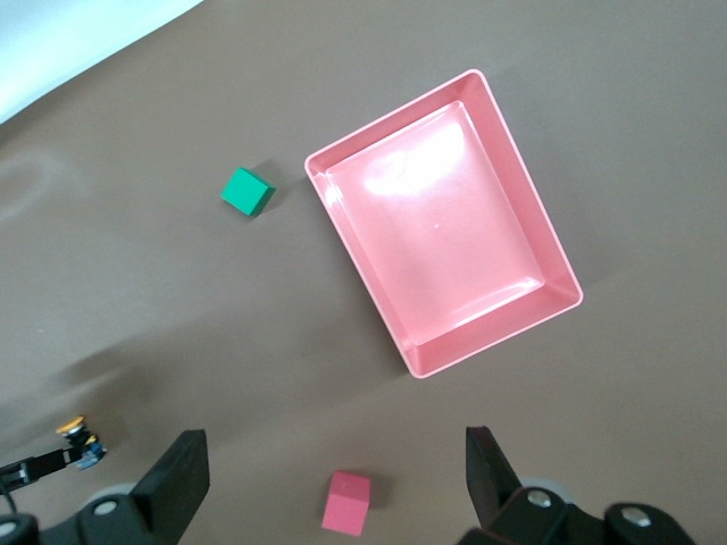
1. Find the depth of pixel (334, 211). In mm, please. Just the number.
581
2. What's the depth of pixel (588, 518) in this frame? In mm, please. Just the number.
104
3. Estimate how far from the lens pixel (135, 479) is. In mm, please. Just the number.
730
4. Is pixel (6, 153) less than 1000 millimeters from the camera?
yes
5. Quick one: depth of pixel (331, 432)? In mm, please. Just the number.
701
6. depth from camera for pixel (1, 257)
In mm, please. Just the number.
675
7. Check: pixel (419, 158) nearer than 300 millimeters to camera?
no
